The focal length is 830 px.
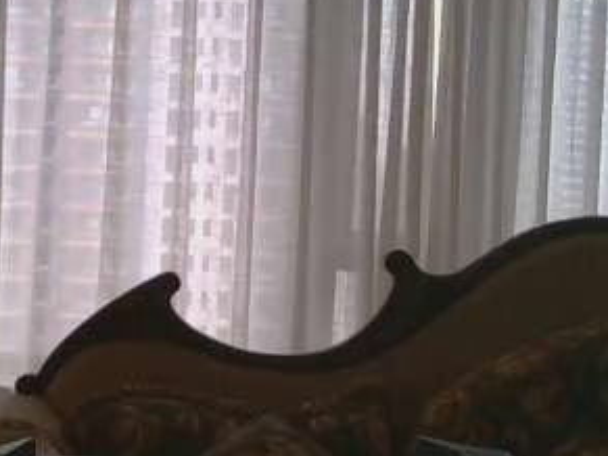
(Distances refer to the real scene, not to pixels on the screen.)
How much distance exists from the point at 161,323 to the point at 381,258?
89.1 cm

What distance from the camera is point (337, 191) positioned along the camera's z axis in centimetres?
257.4

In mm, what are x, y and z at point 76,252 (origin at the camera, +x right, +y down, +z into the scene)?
(-689, 73, 2425)

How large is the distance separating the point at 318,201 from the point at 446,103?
1.642 feet

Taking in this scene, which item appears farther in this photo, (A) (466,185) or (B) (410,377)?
(A) (466,185)

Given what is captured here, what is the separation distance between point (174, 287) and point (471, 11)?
1368 mm

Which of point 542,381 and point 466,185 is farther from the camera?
point 466,185

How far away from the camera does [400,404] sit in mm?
1802

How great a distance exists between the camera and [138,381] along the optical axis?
1.801 metres

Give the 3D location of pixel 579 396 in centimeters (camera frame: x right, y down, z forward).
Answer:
(55.8, 34.8, 177.0)

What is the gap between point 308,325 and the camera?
2.550 m

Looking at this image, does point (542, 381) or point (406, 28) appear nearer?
point (542, 381)

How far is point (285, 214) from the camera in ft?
8.343

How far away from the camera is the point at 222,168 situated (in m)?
2.509

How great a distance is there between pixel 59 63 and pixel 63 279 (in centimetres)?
64.8

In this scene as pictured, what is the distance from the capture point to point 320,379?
1877 millimetres

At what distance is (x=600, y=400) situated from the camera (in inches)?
69.62

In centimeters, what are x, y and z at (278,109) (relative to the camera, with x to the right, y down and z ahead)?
(-8.4, -35.6, 254.1)

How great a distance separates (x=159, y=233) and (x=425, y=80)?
3.085 ft

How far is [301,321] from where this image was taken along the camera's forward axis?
254.7cm

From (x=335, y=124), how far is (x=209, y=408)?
1.150m
